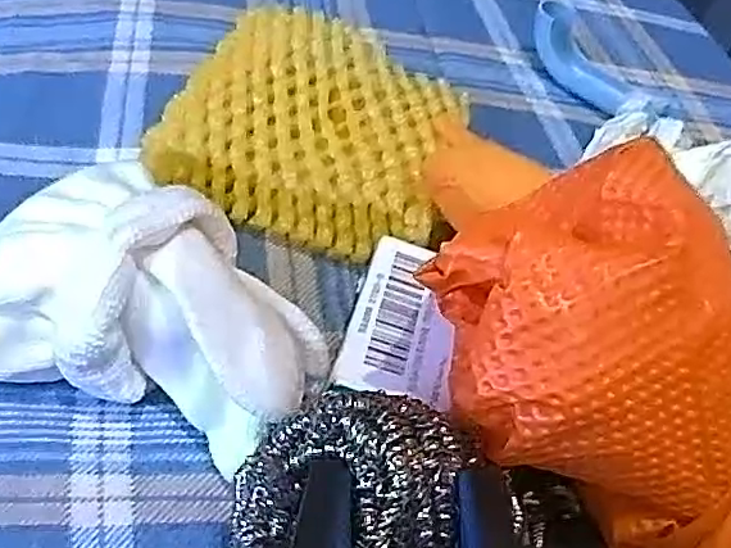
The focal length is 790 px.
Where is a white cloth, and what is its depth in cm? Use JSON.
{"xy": [112, 286], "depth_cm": 14.7}
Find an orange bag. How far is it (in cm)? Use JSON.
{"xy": [611, 351], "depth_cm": 12.4}
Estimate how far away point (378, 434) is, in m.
0.126
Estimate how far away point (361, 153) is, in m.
0.212
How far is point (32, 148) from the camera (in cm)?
21.0
